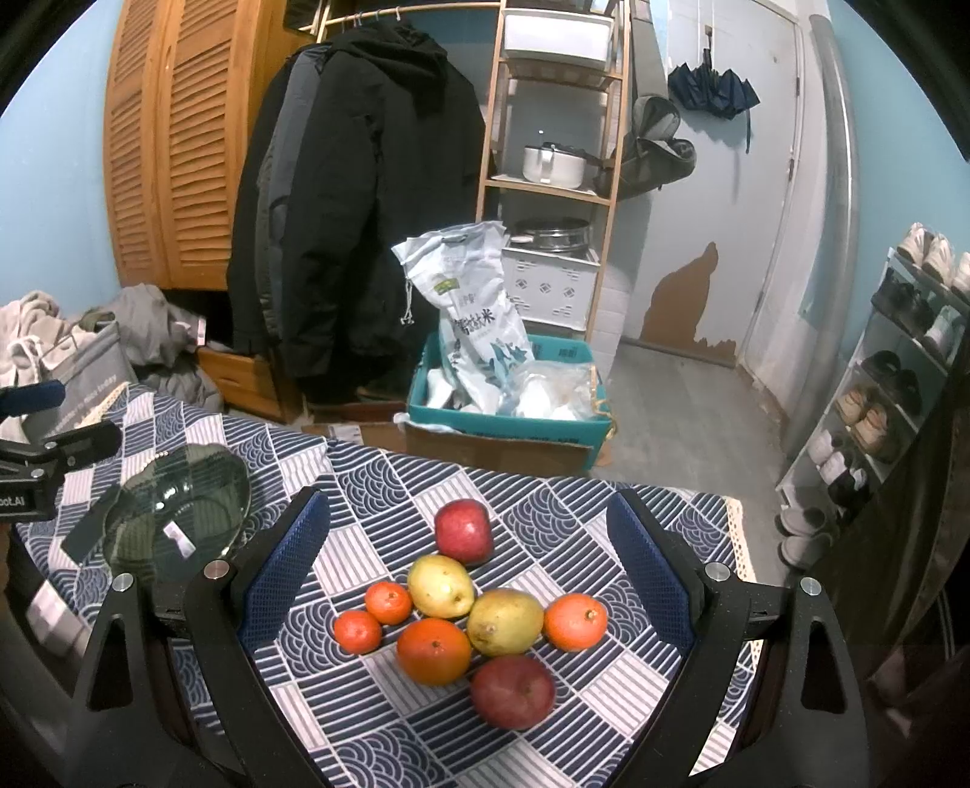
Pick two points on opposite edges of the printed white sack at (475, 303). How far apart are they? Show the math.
Physical size ≈ 28.7 cm
Endpoints: (443, 228), (506, 377)
Size in the image = sqrt((506 - 443)^2 + (377 - 228)^2) = 162 px
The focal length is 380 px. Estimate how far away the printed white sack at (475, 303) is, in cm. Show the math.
Distance = focal length * physical size / size in the image = 380 * 28.7 / 162 = 67.3 cm
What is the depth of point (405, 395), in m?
0.969
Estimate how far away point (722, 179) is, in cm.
111.9
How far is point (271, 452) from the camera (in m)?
0.462
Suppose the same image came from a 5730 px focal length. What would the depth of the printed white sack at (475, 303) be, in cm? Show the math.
Distance = focal length * physical size / size in the image = 5730 * 28.7 / 162 = 1015.1 cm
